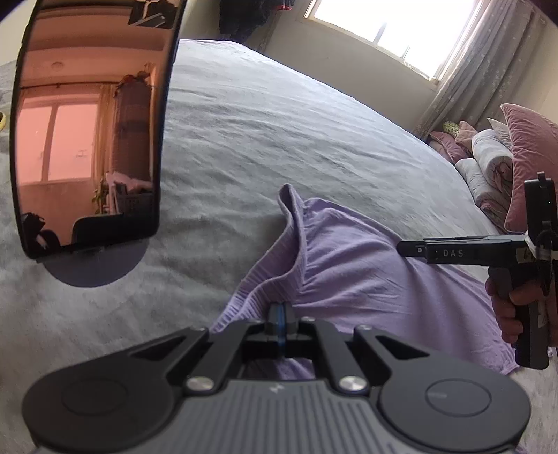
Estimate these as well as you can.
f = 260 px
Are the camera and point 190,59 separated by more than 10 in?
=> yes
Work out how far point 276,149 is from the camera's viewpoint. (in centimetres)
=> 32.6 cm
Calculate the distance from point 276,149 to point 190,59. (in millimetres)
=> 574 mm
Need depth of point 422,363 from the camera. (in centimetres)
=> 6.4 cm
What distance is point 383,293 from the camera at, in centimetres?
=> 21.1 cm
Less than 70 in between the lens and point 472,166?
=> yes
